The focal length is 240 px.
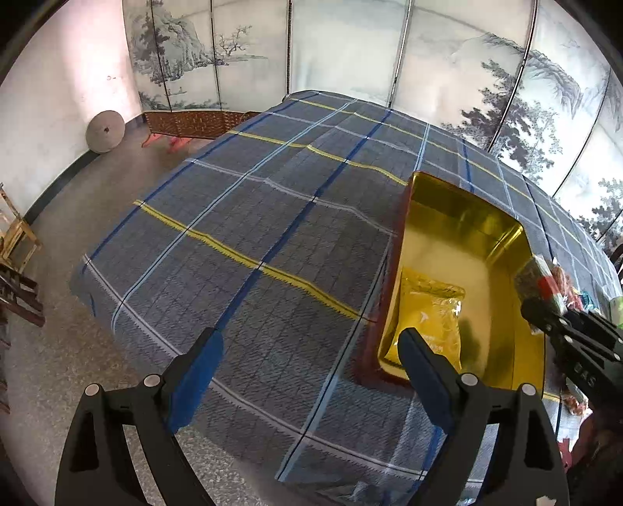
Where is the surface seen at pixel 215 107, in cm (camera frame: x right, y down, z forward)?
(-59.7, -99.1, 118.7)

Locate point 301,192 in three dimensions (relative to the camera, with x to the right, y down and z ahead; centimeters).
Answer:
(-1.1, -8.9, 28.4)

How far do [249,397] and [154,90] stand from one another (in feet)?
6.770

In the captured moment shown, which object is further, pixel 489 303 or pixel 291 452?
pixel 489 303

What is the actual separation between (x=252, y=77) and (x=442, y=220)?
124.5 centimetres

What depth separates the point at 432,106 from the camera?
77.1cm

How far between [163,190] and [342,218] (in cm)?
24.7

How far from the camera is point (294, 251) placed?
0.761 ft

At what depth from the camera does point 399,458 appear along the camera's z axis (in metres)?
0.127

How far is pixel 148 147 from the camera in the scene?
1.589 metres

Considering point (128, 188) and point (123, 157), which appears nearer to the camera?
point (128, 188)

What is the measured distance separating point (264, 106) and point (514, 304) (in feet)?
4.460

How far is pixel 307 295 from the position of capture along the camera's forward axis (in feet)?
0.675

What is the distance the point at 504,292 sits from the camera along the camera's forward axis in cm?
22.0

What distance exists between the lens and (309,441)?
134mm

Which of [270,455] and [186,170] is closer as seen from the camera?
[270,455]

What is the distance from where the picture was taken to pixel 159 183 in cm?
28.7

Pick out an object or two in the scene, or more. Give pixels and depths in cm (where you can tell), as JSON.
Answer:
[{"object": "box", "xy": [463, 217], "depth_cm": 26.8}, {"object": "packet", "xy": [432, 311], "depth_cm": 18.2}, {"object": "bar", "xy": [539, 278]}]
